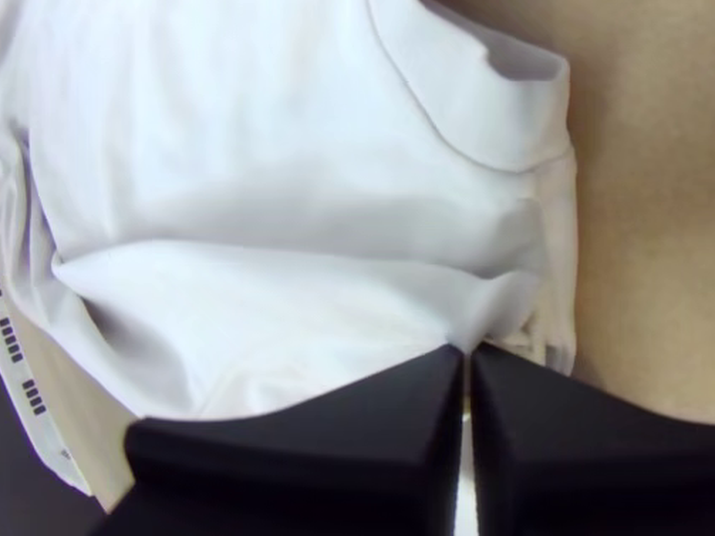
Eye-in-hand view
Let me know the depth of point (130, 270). 10 inches.
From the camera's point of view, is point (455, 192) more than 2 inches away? Yep.
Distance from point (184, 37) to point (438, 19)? 5 inches.
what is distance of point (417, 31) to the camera 5 inches.
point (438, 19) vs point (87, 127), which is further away Point (87, 127).
